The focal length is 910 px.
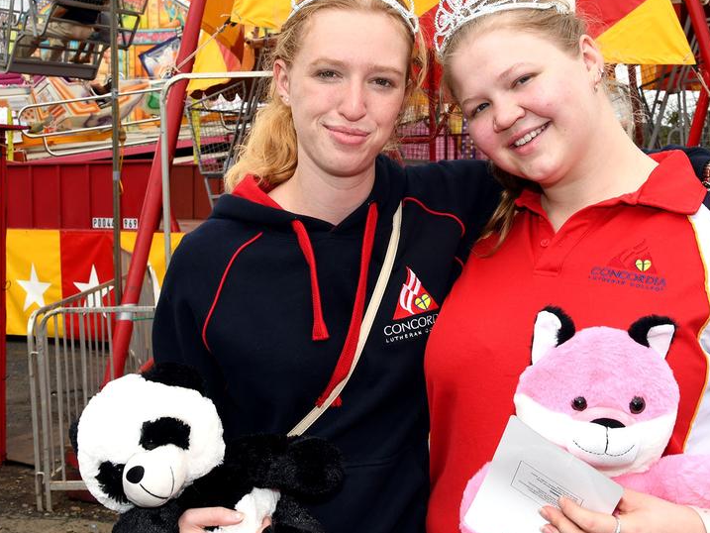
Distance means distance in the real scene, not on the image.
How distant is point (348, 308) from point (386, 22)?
0.63 m

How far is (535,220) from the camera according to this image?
190cm

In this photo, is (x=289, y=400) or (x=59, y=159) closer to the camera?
(x=289, y=400)

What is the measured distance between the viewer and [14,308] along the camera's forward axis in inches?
477

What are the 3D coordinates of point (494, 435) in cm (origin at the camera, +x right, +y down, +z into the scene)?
(26, 31, 169)

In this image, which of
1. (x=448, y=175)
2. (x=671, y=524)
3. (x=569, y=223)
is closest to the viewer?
(x=671, y=524)

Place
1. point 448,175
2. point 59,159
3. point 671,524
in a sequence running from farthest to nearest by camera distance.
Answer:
1. point 59,159
2. point 448,175
3. point 671,524

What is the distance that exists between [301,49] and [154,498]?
98cm

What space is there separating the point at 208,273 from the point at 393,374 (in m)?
0.45

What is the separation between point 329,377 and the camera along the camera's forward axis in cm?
193

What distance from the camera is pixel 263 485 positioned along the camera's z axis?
1.84m

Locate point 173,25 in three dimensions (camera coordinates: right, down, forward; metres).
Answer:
(-4.12, -5.52, 21.12)

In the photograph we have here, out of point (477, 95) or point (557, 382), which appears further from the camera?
point (477, 95)

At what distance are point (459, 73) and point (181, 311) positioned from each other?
76 cm

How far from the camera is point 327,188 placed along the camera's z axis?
2.07 metres

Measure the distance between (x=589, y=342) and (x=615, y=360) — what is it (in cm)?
5

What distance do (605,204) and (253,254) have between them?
75 centimetres

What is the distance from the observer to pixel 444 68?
1.92m

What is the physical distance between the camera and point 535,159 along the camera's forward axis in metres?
1.73

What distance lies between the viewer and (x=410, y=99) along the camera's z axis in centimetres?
220

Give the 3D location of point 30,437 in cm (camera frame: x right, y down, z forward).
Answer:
(-260, 137, 762)

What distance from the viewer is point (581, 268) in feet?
5.51

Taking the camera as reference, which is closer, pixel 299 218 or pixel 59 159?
pixel 299 218
